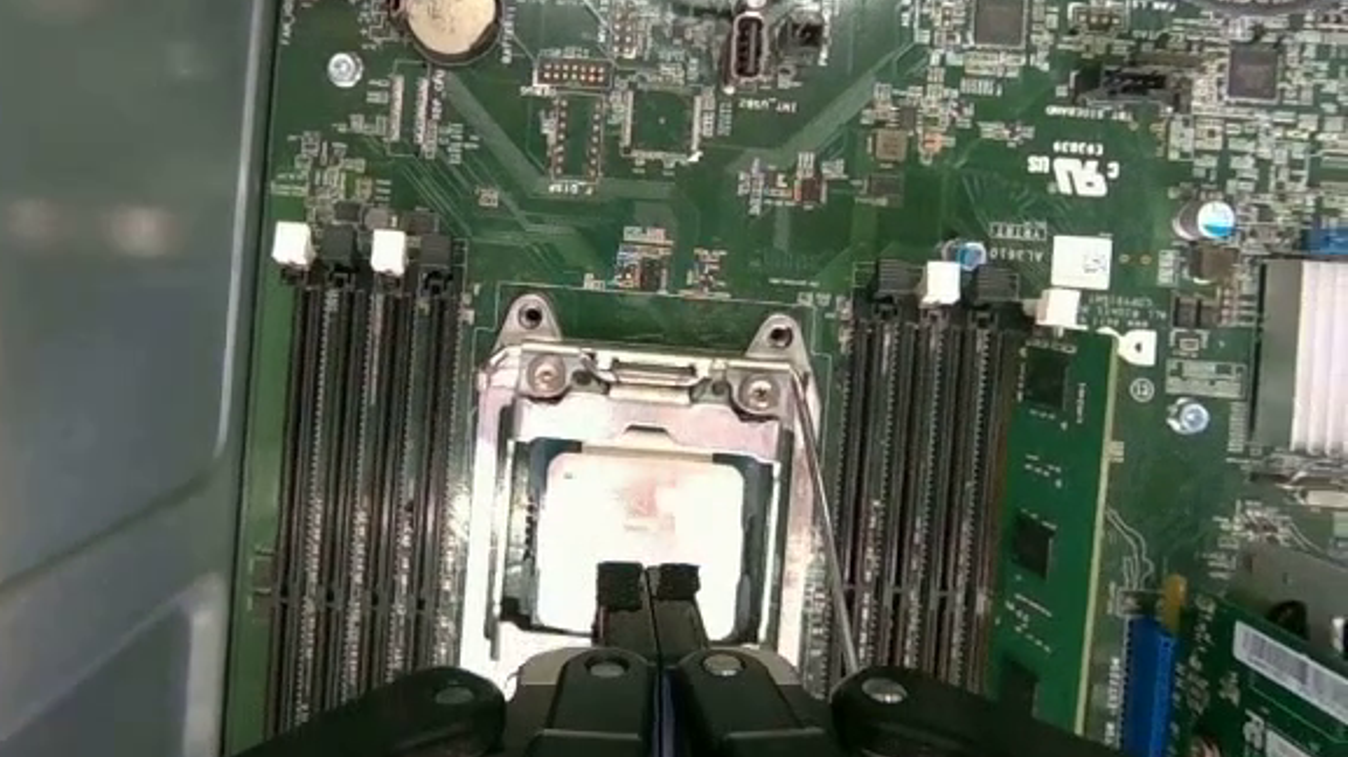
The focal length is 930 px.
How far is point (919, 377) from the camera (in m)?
0.204
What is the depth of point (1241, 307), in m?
0.206
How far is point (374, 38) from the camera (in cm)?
20.9
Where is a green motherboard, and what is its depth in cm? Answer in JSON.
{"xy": [1017, 178], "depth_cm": 20.7}
